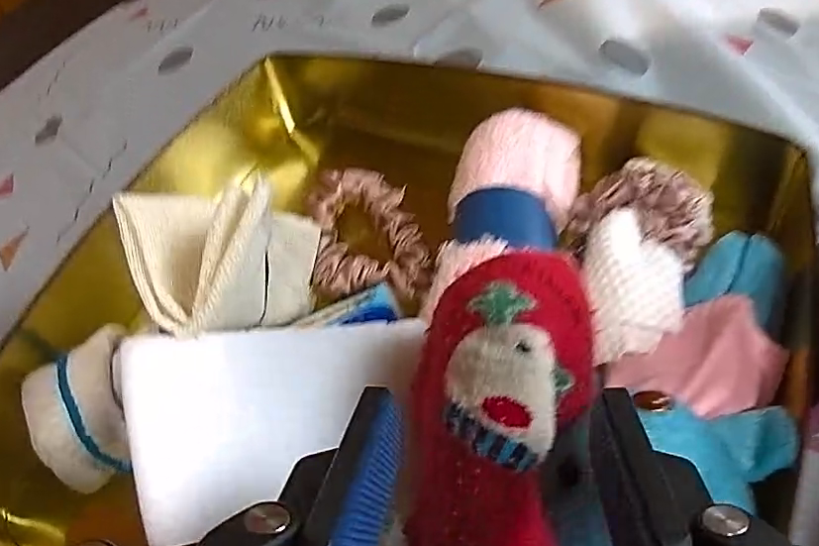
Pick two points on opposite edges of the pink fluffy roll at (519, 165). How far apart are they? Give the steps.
Real size ≈ 4.8 cm
Edges: (462, 155), (579, 177)
Size in pixels = √((579 − 462)² + (177 − 155)²) = 119 px
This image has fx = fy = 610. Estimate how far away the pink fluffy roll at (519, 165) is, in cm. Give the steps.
Distance from the camera = focal length × real size ÷ size in pixels = 610 × 4.8 ÷ 119 = 24.6 cm
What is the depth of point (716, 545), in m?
0.07
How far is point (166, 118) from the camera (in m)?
0.37
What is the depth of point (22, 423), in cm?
19.5
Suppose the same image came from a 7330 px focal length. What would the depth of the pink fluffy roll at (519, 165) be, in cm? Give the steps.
Distance from the camera = focal length × real size ÷ size in pixels = 7330 × 4.8 ÷ 119 = 295.7 cm
